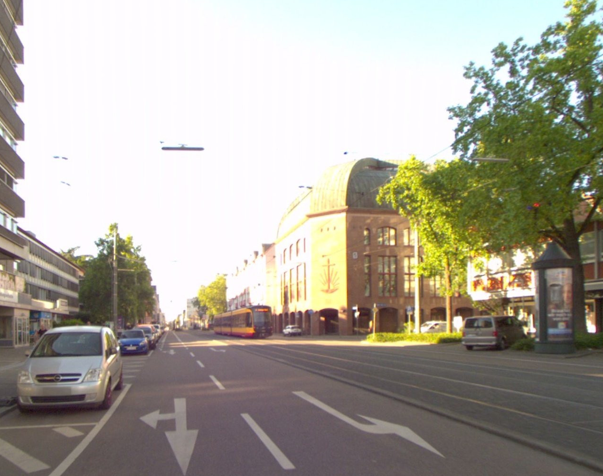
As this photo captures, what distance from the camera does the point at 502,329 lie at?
83.0 feet

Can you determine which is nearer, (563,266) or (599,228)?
(563,266)

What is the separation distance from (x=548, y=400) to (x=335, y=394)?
4.01 m

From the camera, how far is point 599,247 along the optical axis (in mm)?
31538

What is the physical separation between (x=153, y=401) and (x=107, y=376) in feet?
5.40

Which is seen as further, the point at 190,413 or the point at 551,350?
the point at 551,350

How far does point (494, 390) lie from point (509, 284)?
29.7 metres

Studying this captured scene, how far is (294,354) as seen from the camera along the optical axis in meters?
20.9

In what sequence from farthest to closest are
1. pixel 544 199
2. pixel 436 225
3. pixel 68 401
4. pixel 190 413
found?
pixel 436 225, pixel 544 199, pixel 190 413, pixel 68 401

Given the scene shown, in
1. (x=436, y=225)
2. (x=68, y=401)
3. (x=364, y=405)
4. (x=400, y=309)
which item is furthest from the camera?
(x=400, y=309)

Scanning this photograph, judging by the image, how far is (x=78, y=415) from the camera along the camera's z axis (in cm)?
725

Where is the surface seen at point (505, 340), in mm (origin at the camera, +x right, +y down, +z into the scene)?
(11030, 5831, 25783)

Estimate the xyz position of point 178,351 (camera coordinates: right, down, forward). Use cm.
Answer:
(-753, 684, 2490)

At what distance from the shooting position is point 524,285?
36121 mm

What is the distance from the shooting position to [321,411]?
7768 millimetres

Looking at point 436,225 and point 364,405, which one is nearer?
point 364,405

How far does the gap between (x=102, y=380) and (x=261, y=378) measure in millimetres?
5834

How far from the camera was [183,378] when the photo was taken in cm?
1266

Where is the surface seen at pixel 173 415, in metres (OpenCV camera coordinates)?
(-2.39, 3.26, 7.35)

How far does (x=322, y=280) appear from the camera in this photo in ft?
192

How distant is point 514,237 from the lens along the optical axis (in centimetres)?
2992

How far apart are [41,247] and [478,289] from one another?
205ft

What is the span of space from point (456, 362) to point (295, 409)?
12140 mm
